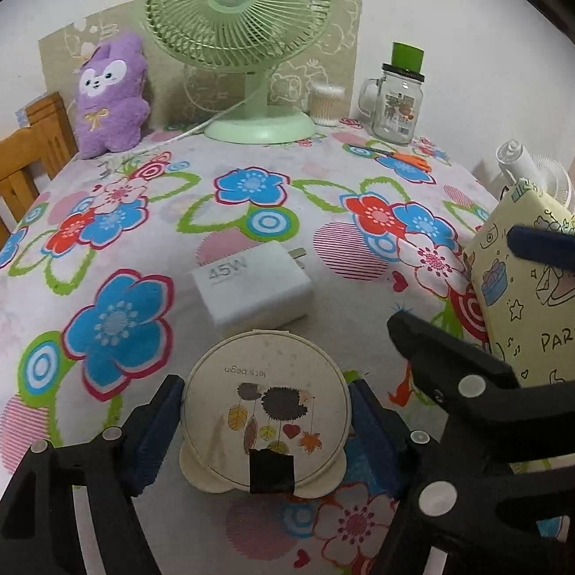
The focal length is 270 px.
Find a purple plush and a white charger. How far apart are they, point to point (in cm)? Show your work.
Purple plush: pixel (112, 110), depth ≈ 27.9 cm
White charger: pixel (257, 288), depth ≈ 14.0 cm
Gap across the image ≈ 36.5 cm
Depth gap = 27.9 − 14.0 = 13.9 cm
Distance = √(gap across the image² + depth gap²) = √(36.5² + 13.9²) = 39.1 cm
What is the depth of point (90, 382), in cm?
13.3
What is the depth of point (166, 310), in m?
0.162
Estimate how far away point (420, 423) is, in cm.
12.1
